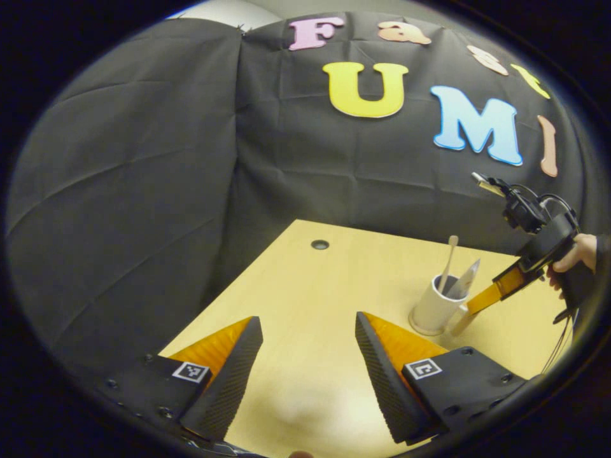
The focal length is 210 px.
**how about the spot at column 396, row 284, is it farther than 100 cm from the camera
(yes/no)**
No

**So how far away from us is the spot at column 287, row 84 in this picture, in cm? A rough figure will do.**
74 cm

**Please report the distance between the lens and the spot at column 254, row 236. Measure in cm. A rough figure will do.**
100 cm

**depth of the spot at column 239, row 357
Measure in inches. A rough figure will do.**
3 in

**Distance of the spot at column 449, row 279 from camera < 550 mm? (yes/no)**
Yes

